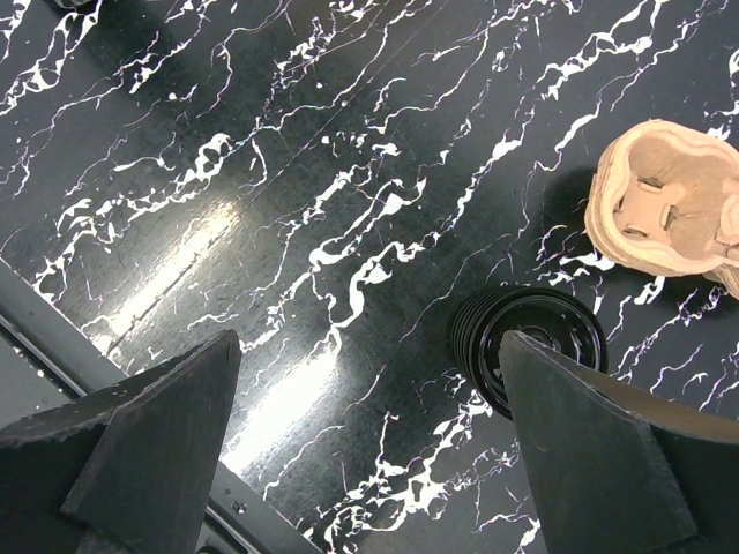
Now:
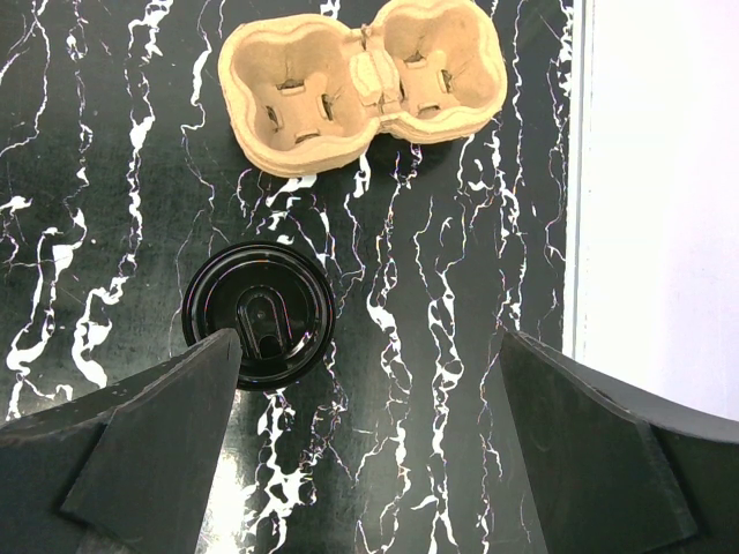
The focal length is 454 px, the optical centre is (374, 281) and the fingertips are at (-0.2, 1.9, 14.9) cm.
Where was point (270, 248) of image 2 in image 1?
[572, 306]
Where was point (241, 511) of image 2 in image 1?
[381, 481]
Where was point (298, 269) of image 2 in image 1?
[586, 335]
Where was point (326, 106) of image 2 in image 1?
[669, 217]
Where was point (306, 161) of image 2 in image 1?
[639, 256]
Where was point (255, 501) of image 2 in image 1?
[396, 482]
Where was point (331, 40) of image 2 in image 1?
[722, 170]
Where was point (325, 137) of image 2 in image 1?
[663, 245]
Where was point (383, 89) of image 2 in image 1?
out of view
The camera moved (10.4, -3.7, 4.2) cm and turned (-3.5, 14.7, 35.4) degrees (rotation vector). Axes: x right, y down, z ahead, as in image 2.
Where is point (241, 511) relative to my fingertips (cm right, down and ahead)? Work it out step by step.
Match in image 1: (381, 481)
Lens distortion: small
With the camera's turn undone = (381, 481) rotated by (3.5, -14.7, -35.4) degrees = (376, 444)
Disparity in x = 376 - 241 = 135 px
Pixels from centre = 376 - 374 = 2 px
Depth = (focal length * move right - pixels from centre * move ahead) / disparity = (454 * 10.4 - 2 * 4.2) / 135 = (4721.6 - 8.4) / 135 = 4713.2 / 135 = 34.9 cm
Right of the camera ≈ -10.3 cm
Down from the camera ≈ 17.9 cm
From the fingertips = (right, down, depth) - fingertips = (-10.3, 17.9, 34.9) - (-0.2, 1.9, 14.9) = (-10.1, 16.0, 20.0) cm
Between the fingers? no
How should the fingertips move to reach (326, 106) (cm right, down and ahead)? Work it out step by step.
Match in image 1: (669, 217)
Lens distortion: small
With the camera's turn undone = (669, 217) rotated by (3.5, -14.7, -35.4) degrees = (447, 85)
Disparity in x = 447 - 326 = 121 px
Pixels from centre = 447 - 374 = 73 px
Depth = (focal length * move right - pixels from centre * move ahead) / disparity = (454 * 10.4 - 73 * 4.2) / 121 = (4721.6 - 306.6) / 121 = 4415 / 121 = 36.5 cm
Right of the camera = (x - centre x) * depth / focal length = (326 - 374) * 36.5 / 454 = -3.9 cm
Down from the camera = (y - centre y) * depth / focal length = (106 - 281) * 36.5 / 454 = -14.1 cm
From the fingertips = (right, down, depth) - fingertips = (-3.9, -14.1, 36.5) - (-0.2, 1.9, 14.9) = (-3.7, -16.0, 21.6) cm
Between the fingers? no
